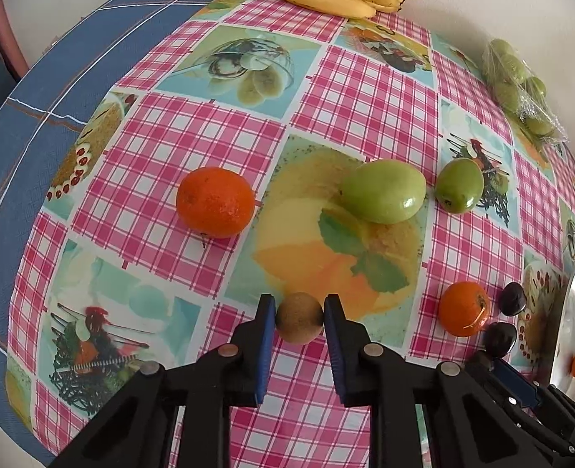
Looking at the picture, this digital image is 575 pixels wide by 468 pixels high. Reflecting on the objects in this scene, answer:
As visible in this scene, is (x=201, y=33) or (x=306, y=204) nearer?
(x=306, y=204)

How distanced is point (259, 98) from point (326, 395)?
20.8cm

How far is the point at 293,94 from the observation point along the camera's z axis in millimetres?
181

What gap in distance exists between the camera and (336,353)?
0.085 meters

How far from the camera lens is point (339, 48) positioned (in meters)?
0.206

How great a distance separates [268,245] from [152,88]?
167mm

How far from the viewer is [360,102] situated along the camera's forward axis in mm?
188

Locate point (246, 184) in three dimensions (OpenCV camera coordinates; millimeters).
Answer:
(-21, -26, 130)

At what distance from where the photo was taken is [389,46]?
223 millimetres

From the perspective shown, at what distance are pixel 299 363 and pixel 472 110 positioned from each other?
1.007ft

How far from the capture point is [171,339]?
0.414ft

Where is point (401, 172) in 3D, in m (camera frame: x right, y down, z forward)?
(0.064, -0.035, 0.131)

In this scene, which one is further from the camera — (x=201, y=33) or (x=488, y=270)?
(x=201, y=33)

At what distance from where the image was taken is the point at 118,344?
0.120m

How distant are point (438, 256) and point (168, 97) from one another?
0.782 feet

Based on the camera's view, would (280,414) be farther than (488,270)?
No

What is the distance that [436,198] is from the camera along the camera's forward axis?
17.2cm

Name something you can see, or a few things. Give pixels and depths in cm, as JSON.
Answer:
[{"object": "small brown round fruit", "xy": [298, 323], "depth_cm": 11.5}]
